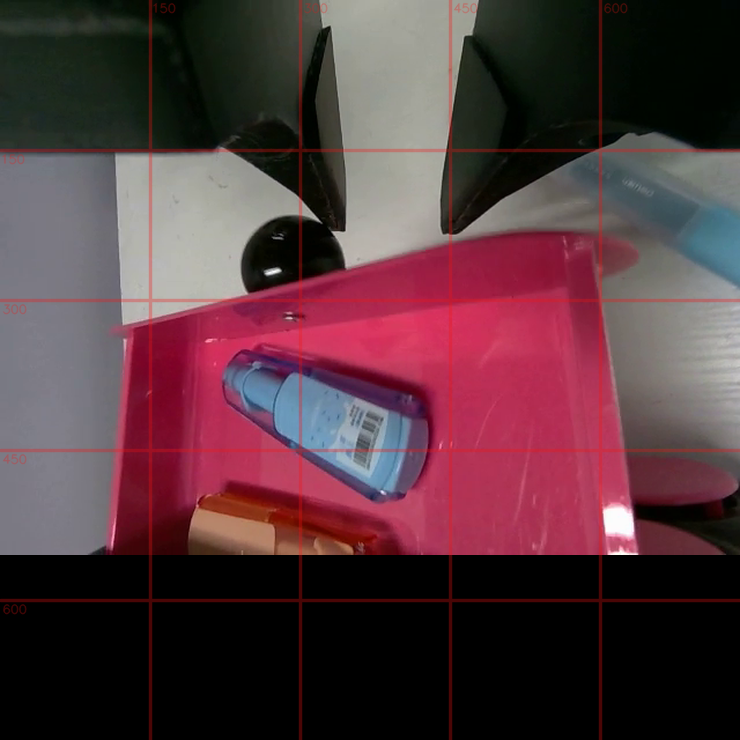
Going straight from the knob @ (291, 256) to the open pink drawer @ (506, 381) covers 6 cm.
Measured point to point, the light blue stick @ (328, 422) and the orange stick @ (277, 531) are 4 cm apart.
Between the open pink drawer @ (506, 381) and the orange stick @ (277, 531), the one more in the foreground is the open pink drawer.
